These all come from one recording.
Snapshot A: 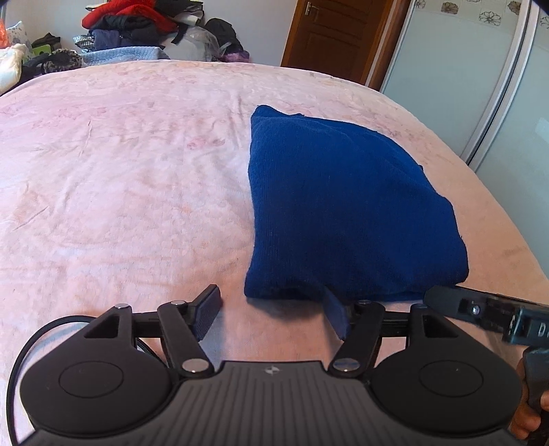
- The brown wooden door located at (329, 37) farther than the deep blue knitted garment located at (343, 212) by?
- approximately 172.6 cm
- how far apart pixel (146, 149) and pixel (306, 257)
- approximately 20.9 cm
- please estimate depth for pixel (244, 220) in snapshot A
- approximately 20.1 cm
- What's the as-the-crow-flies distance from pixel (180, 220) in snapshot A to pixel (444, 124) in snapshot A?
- approximately 112.9 cm
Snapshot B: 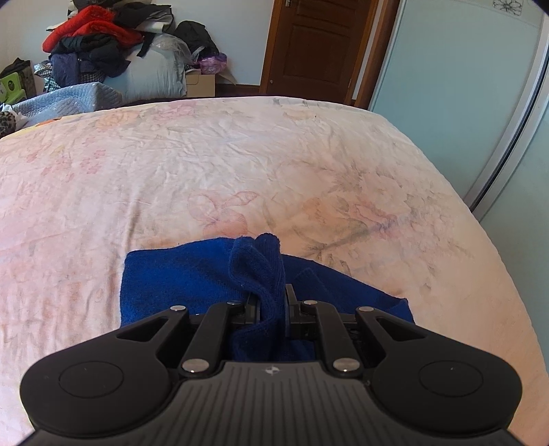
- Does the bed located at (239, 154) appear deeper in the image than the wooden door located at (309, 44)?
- no
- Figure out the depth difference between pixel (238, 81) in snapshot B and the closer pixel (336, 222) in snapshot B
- approximately 170.6 cm
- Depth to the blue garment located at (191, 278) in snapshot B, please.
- approximately 16.7 cm
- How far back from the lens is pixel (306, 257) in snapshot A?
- approximately 14.7 cm
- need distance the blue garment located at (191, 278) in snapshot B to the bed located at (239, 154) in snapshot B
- approximately 24.8 cm
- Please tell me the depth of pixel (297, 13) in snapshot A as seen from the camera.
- approximately 171.3 cm
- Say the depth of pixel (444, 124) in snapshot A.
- approximately 84.2 cm
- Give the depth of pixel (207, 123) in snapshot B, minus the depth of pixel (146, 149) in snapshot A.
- 18.1 cm
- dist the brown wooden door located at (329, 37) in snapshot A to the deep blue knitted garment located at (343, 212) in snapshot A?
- approximately 253.3 cm
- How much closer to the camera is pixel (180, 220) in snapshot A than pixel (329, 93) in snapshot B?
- 201.7 cm
